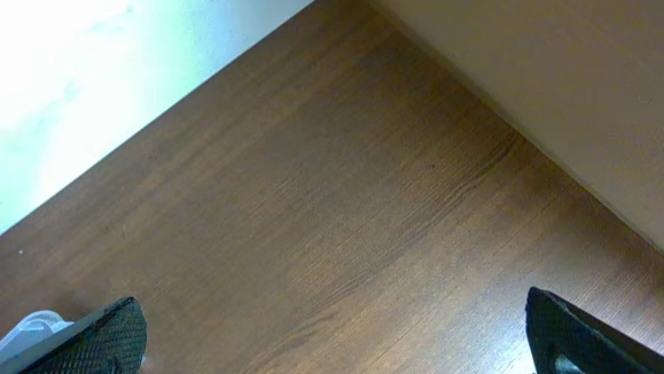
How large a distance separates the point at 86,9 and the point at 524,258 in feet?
2.034

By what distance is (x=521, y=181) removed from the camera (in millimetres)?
536

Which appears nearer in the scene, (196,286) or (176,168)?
(196,286)

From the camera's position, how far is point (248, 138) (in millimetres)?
582

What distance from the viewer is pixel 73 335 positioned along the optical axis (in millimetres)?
71

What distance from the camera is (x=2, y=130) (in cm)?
44.3

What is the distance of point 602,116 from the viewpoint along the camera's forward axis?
1.417ft

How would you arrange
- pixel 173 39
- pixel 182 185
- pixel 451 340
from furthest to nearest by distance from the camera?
pixel 182 185 > pixel 173 39 > pixel 451 340

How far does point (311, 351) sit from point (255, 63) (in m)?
0.457

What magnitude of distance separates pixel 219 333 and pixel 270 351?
0.073 m

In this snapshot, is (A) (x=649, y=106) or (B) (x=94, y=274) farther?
(B) (x=94, y=274)

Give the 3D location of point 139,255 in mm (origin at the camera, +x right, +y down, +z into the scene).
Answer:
(-283, 100, 535)

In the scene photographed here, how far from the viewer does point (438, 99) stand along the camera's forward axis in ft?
1.914

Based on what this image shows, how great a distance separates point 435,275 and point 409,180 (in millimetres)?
137

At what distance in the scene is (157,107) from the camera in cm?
58.8

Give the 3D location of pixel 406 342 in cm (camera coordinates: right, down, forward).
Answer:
(9.4, 19.8, 47.9)

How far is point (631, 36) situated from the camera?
1.152 feet

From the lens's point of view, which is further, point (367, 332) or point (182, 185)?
point (182, 185)

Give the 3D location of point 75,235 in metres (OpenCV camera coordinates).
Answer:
(-0.392, 0.074, 0.551)

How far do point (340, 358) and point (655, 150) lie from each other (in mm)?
431

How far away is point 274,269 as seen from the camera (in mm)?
517

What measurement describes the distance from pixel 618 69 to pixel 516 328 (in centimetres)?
31.8

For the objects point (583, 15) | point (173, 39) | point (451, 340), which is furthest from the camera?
point (173, 39)
